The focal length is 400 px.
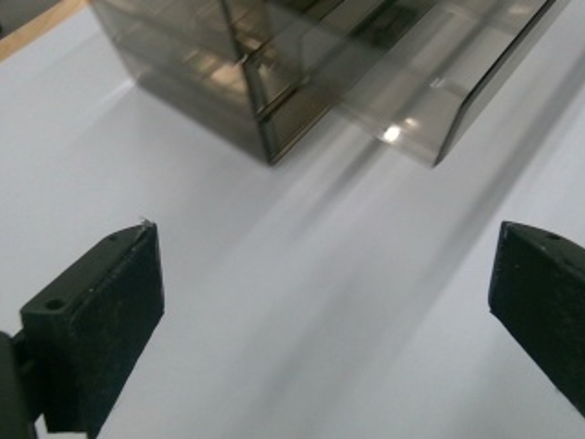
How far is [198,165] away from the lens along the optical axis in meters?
0.234

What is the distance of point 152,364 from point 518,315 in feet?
0.495

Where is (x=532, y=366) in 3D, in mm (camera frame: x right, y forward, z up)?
(96, 160, -59)

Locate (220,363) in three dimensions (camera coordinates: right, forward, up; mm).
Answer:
(-32, 175, -64)

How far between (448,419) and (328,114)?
17.1cm

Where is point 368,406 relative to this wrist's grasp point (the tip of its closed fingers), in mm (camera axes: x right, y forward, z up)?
(23, 45, -68)

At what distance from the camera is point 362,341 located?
6.79 inches

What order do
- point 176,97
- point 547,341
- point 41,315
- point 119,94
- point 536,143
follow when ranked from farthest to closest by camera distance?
point 119,94, point 176,97, point 536,143, point 547,341, point 41,315

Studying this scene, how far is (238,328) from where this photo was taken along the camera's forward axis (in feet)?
0.597

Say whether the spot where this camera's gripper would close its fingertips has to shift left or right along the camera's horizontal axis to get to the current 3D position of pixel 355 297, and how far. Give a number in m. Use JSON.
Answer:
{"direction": "right", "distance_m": 0.022}

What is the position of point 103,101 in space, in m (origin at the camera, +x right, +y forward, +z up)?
(-0.133, 0.274, 0.083)

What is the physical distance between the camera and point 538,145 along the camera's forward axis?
212 mm

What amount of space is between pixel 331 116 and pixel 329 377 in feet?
0.489

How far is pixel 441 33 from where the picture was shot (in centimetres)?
26.6

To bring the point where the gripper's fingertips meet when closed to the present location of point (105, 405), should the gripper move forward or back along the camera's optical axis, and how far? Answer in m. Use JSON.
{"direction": "back", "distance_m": 0.041}

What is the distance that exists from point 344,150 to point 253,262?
3.26 inches

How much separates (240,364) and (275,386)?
0.018 m

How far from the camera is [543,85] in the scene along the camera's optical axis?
0.764ft

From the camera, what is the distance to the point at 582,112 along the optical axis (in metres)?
0.220

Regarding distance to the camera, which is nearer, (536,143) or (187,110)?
(536,143)

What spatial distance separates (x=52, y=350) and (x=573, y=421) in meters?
0.176

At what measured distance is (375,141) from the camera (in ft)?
0.745

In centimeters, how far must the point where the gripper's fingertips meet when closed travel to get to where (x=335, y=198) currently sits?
10.0

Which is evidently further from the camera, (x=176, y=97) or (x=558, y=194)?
(x=176, y=97)

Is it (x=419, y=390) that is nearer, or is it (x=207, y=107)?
(x=419, y=390)

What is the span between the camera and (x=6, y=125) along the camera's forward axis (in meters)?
0.275

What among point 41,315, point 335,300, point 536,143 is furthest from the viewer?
point 536,143
